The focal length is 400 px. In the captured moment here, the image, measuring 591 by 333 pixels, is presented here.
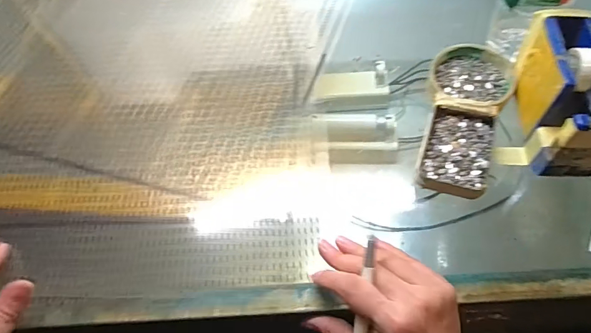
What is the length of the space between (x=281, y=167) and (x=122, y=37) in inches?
11.11

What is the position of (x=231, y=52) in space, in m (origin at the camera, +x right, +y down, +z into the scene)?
(-0.072, -0.131, 0.476)

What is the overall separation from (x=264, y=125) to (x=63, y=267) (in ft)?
0.71

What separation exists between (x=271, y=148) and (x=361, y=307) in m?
0.18

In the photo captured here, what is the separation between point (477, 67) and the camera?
40.8 cm

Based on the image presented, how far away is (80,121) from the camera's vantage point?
1.454 ft

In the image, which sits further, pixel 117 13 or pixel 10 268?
pixel 117 13

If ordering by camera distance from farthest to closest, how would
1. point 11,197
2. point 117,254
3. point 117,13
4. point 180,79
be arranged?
1. point 117,13
2. point 180,79
3. point 11,197
4. point 117,254

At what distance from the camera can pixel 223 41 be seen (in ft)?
1.60

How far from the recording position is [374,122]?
53.1 cm

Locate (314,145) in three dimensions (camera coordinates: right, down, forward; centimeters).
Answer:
(2.0, -2.0, 38.8)

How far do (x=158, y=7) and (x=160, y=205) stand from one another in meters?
0.29

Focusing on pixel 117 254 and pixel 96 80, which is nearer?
pixel 117 254

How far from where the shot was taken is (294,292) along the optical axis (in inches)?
12.72

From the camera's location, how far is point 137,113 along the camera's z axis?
43.8 cm

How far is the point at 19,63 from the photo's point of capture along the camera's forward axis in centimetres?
51.2

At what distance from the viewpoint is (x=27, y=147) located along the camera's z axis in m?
0.43

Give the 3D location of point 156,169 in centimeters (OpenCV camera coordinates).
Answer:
(-13.3, 0.4, 39.9)

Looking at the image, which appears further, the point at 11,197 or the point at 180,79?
the point at 180,79

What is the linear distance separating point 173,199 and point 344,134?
0.25 m

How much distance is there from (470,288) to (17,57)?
56.4cm

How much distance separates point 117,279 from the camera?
344mm

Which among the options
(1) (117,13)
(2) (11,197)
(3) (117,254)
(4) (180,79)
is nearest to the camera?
(3) (117,254)
